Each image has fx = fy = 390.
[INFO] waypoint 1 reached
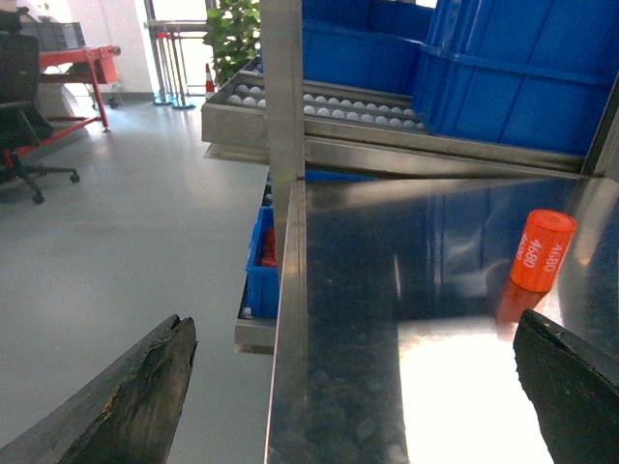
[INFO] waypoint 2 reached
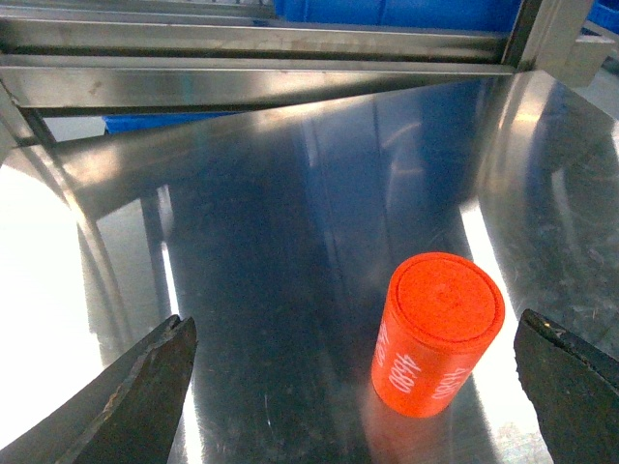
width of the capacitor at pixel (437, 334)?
It's about 4.2 centimetres across.

